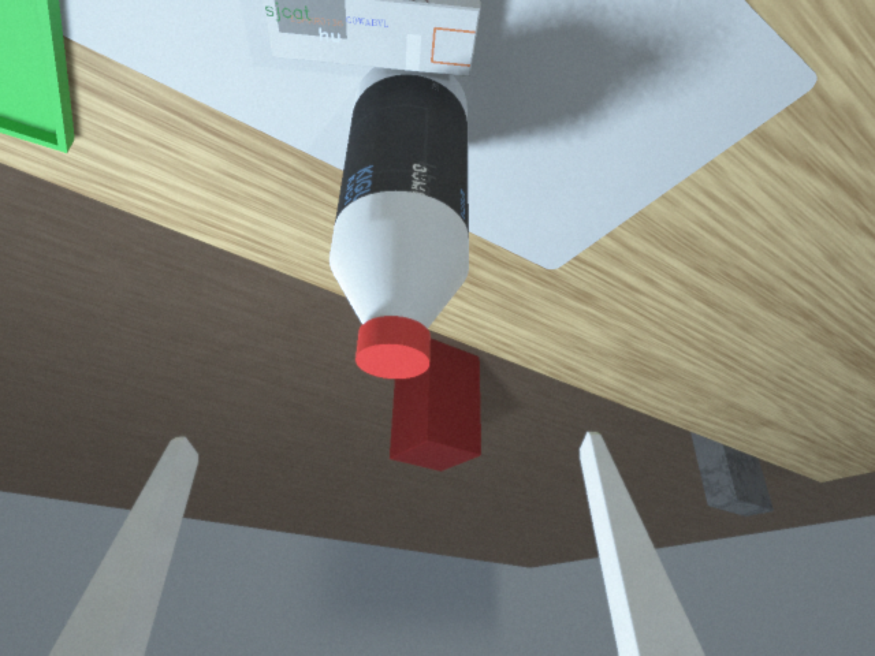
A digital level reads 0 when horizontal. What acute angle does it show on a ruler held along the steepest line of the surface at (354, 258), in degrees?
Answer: 60
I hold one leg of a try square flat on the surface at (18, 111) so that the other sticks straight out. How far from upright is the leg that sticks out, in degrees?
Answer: 0
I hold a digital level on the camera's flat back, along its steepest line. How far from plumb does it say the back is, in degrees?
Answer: 32
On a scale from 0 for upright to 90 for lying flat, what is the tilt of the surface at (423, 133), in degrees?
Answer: 0
